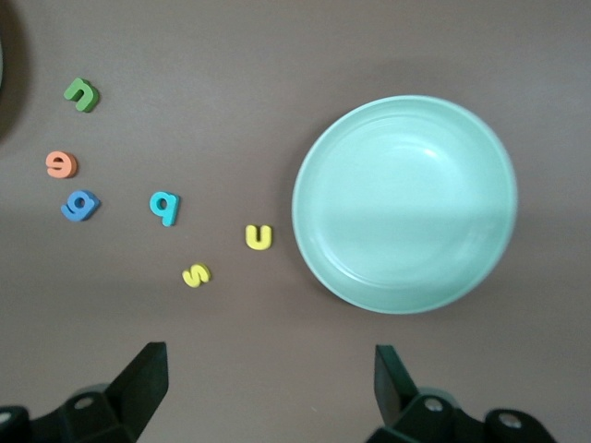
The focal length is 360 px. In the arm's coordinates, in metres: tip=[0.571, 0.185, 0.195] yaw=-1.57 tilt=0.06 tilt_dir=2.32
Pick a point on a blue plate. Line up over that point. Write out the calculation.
Blue plate: pixel (404, 207)
Where the gripper would land: (294, 251)
Gap right in the image ~ 0.106 m
Gap up in the image ~ 0.045 m
Image right, in the arm's axes = (cos(yaw), sin(yaw)) = (cos(-1.57), sin(-1.57)) = (0.001, -1.000)
Image up, in the arm's axes = (-sin(yaw), cos(yaw)) = (1.000, 0.001)
Move = gap right * image right + gap up * image up = 0.106 * (0.001, -1.000) + 0.045 * (1.000, 0.001) = (0.045, -0.106) m
New position = tip + move = (0.571, 0.185) + (0.045, -0.106) = (0.616, 0.079) m
Length of the move = sqrt(0.045**2 + (-0.106)**2) = 0.115 m
Already lined up (within 0.02 m)? 0.115 >= 0.02, so no
